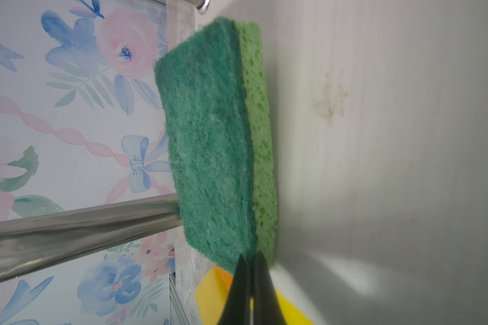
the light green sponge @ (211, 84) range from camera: 8.0 centimetres
